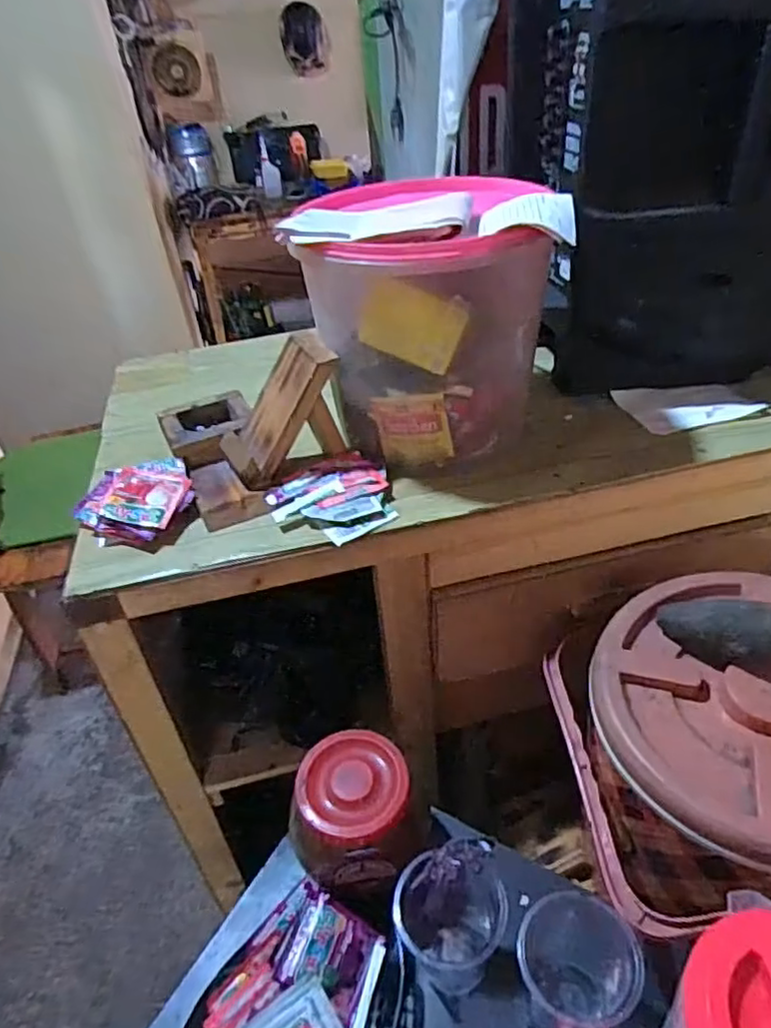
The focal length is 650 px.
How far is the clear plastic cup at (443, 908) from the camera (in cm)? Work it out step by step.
Edges: (449, 840), (449, 997)
True span ≈ 13.4 cm
Span in the image = 997 - 840 = 157 px
Distance = focal length × true span / span in the image = 650 × 13.4 / 157 = 55.5 cm
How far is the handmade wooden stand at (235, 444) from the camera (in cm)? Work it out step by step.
Edges: (175, 456), (336, 359)
True span ≈ 20.2 cm
Span in the image = √((336 - 175)² + (456 - 359)²) = 188 px
Distance = focal length × true span / span in the image = 650 × 20.2 / 188 = 69.8 cm
